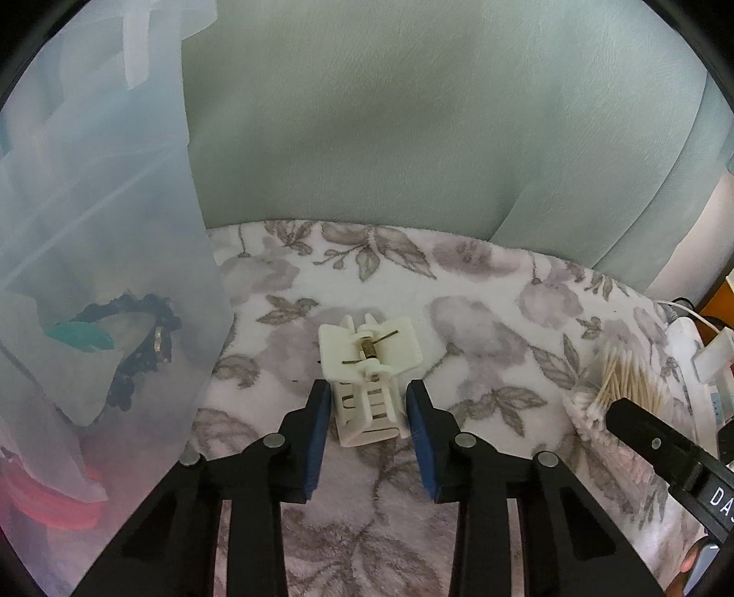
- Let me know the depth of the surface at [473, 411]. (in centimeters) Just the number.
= 12.7
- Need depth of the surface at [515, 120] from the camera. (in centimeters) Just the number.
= 11.9
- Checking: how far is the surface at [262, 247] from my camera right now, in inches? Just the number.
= 7.7
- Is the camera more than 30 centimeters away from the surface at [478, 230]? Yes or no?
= no
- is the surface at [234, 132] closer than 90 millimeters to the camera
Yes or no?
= no
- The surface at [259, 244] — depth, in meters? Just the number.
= 0.197
